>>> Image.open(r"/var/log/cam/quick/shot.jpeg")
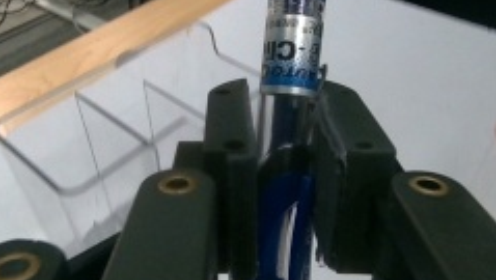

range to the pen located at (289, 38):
11 cm
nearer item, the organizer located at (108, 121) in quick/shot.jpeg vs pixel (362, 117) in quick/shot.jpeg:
pixel (362, 117) in quick/shot.jpeg
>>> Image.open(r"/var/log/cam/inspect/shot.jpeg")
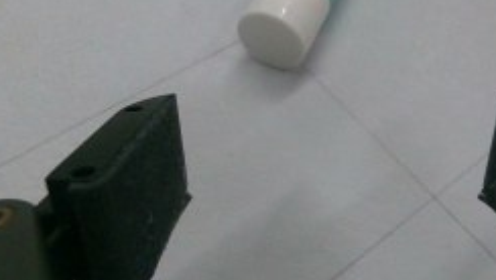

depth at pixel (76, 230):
8 cm
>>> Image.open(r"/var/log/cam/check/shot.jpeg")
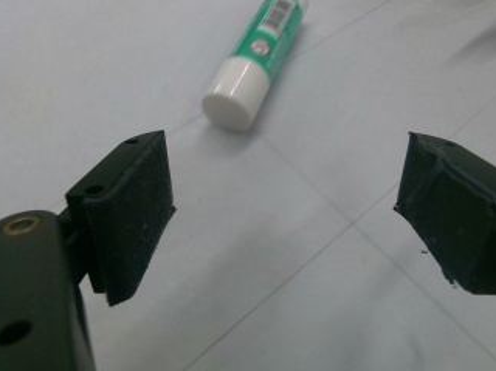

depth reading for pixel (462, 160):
8 cm
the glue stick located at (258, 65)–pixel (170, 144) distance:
6 cm
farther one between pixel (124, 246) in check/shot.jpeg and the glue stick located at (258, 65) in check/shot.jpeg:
the glue stick located at (258, 65) in check/shot.jpeg
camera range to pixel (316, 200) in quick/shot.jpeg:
10 cm
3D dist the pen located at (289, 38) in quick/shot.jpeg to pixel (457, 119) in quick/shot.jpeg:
31 cm
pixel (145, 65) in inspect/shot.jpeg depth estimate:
17 cm
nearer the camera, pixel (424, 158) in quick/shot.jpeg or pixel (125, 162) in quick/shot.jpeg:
pixel (125, 162) in quick/shot.jpeg
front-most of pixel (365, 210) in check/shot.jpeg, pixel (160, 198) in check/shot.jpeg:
pixel (160, 198) in check/shot.jpeg
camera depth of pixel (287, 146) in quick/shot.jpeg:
10 cm
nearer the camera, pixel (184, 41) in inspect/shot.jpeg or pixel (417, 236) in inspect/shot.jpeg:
pixel (417, 236) in inspect/shot.jpeg
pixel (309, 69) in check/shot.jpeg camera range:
19 cm
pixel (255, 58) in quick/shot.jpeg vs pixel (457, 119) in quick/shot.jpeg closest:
pixel (457, 119) in quick/shot.jpeg
